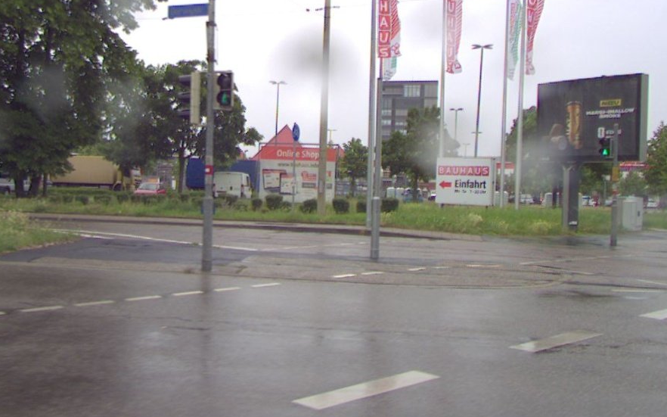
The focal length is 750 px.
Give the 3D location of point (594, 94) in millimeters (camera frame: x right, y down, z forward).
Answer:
(8855, -3817, 28148)

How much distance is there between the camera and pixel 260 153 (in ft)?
116

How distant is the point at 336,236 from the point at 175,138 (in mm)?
25406

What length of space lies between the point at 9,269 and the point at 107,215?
15.3 m

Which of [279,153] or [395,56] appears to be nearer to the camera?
[279,153]

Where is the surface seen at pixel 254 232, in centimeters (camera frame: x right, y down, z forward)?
(-221, 64, 2083)

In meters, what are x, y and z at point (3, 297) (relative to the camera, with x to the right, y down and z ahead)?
(-3.98, 1.05, 8.61)

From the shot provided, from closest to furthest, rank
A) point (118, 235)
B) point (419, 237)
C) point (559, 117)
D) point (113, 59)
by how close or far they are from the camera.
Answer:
point (118, 235) → point (419, 237) → point (559, 117) → point (113, 59)

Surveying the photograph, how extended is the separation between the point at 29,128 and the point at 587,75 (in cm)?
2631

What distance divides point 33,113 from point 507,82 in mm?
24896

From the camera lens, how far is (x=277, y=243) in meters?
18.3

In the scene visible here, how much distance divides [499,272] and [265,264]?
12.9 ft

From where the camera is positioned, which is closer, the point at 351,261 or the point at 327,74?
the point at 351,261

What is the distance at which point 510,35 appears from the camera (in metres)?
40.4

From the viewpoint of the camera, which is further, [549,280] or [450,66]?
[450,66]

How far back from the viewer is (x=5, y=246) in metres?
13.4

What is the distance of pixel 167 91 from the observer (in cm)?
4321

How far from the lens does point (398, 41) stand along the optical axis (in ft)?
116

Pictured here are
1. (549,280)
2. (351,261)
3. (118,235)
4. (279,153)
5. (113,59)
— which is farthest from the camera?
(113,59)

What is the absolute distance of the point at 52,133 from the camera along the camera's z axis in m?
38.7

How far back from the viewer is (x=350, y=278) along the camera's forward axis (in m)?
11.6

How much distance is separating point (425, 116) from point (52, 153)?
30821mm

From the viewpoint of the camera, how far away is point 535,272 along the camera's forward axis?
1359 centimetres
